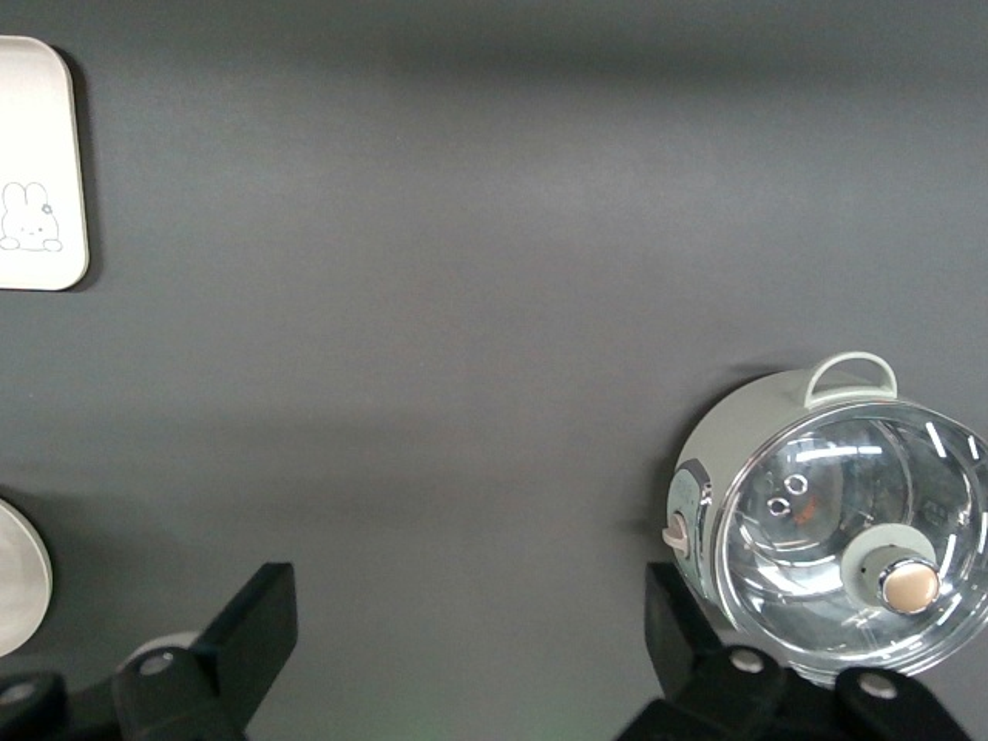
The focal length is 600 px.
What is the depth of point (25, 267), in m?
0.562
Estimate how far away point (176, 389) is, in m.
0.587
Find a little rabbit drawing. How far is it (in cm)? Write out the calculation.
Pixel: (28, 227)
Edges: (30, 184), (30, 250)
Span in pixels = 250 - 184 = 66 px
Real span ~ 6.1 cm
Depth = focal length * real span / span in pixels = 600 * 6.1 / 66 = 55.5 cm
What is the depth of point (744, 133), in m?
0.534
